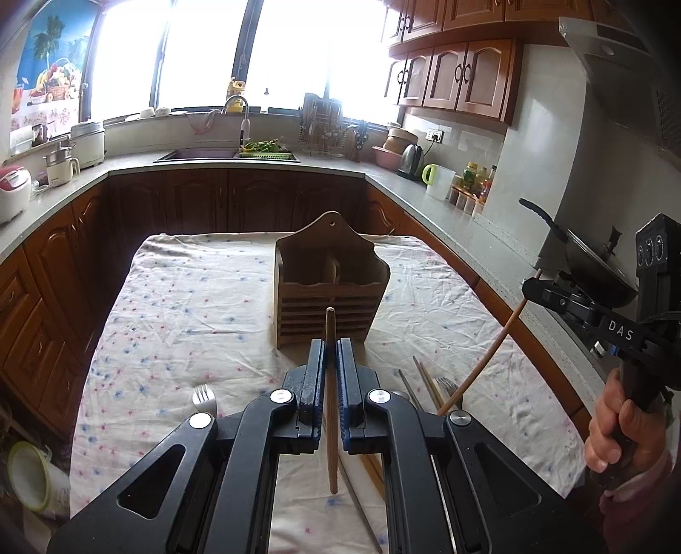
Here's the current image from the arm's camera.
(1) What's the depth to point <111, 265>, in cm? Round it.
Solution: 111 cm
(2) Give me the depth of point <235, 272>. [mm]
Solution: 502 mm
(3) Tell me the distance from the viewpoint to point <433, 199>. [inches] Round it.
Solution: 45 in
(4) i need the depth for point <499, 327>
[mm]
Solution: 490 mm
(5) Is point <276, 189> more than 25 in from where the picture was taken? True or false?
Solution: true
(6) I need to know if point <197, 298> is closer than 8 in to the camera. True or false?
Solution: false
